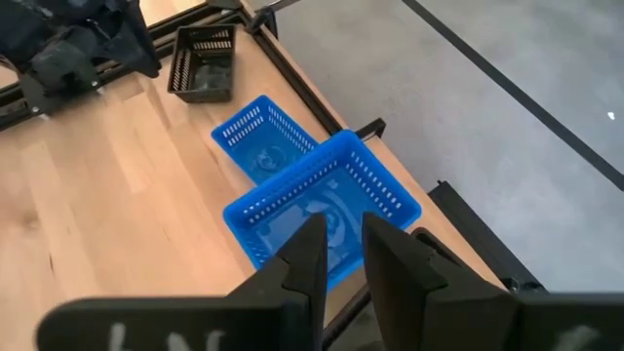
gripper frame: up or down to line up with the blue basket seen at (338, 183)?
Down.
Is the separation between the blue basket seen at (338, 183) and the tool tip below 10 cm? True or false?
False.
